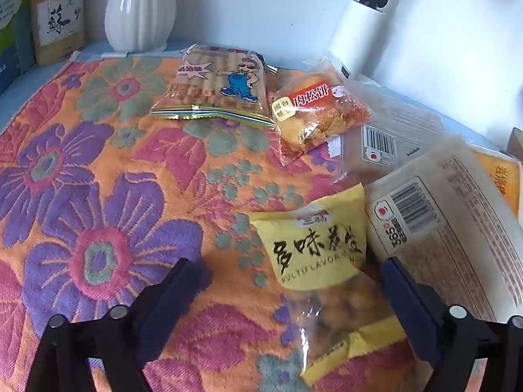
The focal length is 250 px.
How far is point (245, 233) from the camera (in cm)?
13.4
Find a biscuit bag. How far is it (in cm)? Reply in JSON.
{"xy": [220, 82], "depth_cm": 16.7}
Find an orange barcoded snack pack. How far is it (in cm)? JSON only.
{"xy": [314, 108], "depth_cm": 15.7}
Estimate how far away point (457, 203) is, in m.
0.12
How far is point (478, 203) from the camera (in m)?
0.11
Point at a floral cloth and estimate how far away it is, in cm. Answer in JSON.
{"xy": [89, 196], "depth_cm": 11.5}
